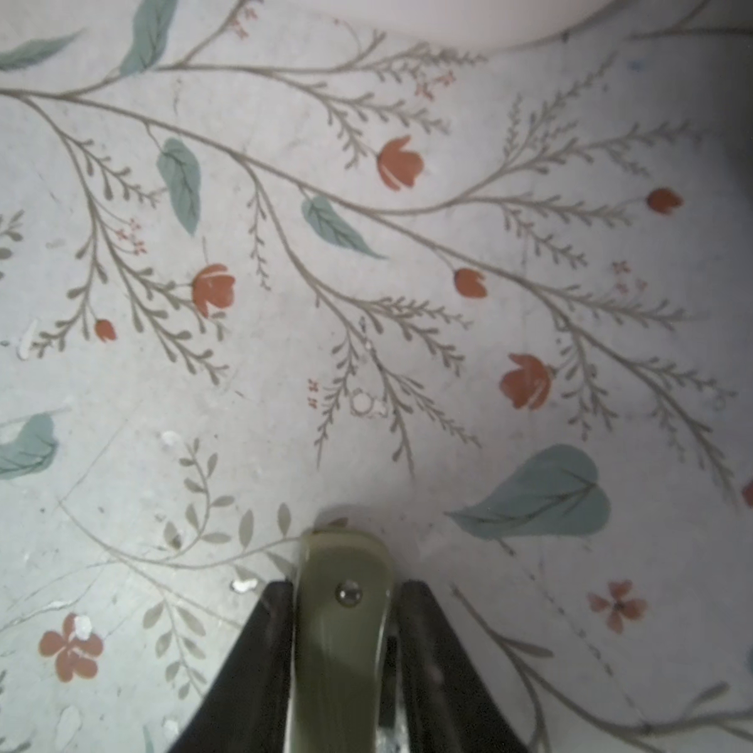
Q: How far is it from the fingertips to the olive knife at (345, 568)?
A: 1.2 cm
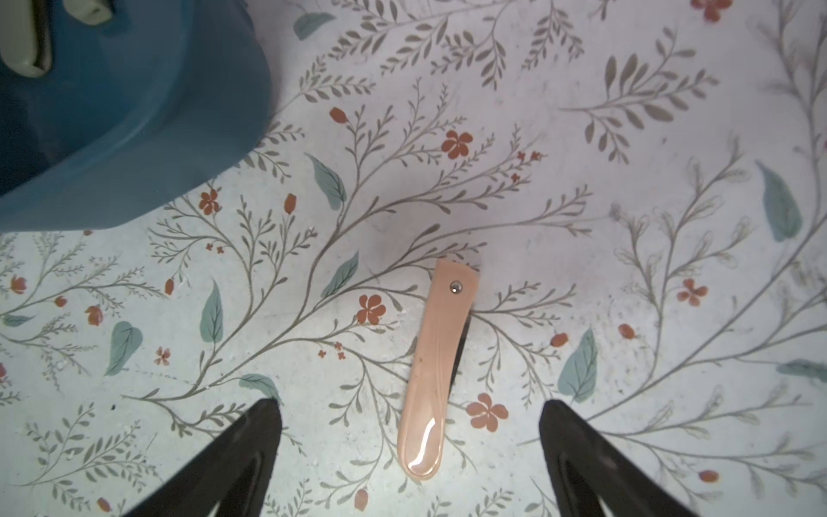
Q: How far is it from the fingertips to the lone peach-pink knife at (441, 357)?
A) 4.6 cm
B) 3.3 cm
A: A
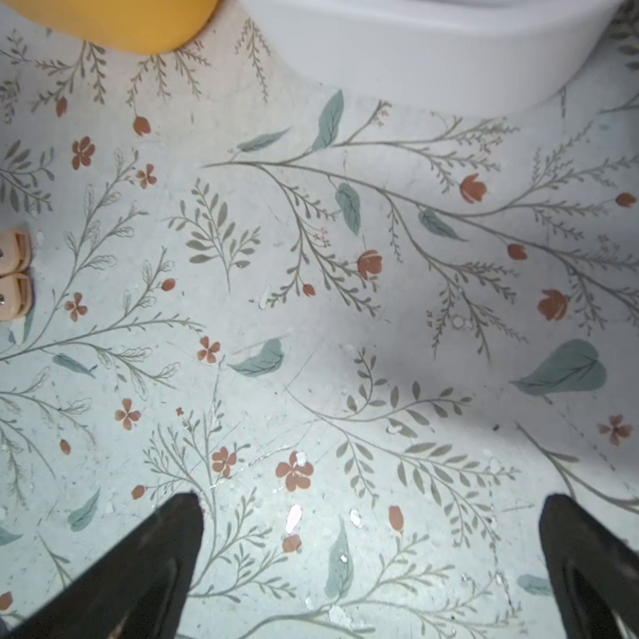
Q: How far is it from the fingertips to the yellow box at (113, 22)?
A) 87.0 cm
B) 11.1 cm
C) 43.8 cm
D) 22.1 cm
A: D
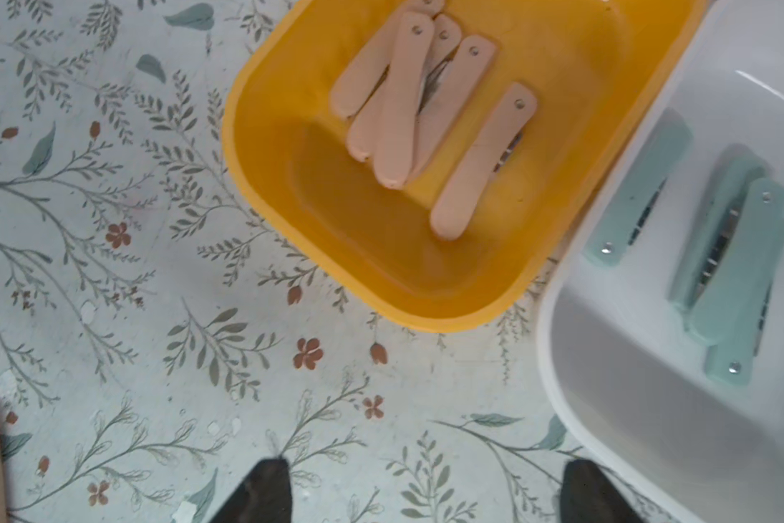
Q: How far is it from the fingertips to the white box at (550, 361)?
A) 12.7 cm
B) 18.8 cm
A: A
